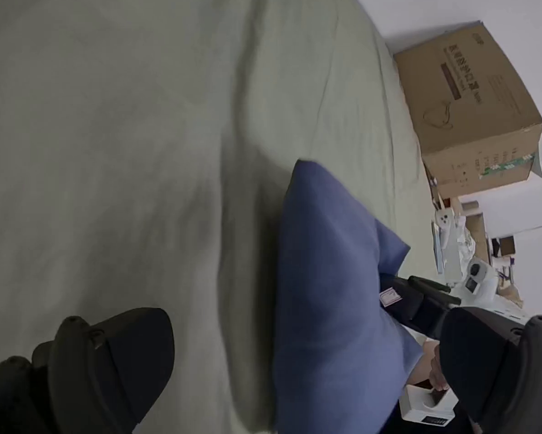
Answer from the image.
The distance of the surface at 107,311 from the surface at 274,252 is about 0.106m.
Of the surface at 274,252 and the surface at 274,90, the more distant from the viewpoint is the surface at 274,90.
In this photo, of the surface at 228,282 and the surface at 107,311, the one closer to the camera is the surface at 107,311.
